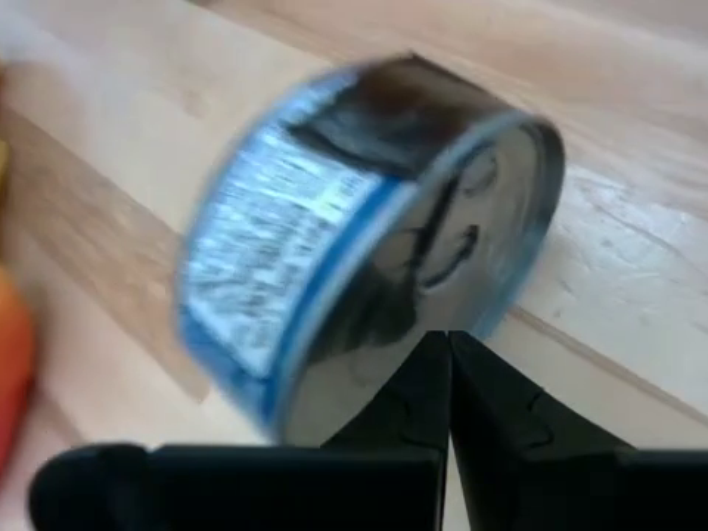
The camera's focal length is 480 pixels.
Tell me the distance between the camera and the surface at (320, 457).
approximately 4 centimeters
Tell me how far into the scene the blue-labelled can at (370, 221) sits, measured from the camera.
approximately 6 centimeters
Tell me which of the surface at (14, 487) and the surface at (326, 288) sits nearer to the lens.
the surface at (326, 288)
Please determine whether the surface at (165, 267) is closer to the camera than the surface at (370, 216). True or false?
false
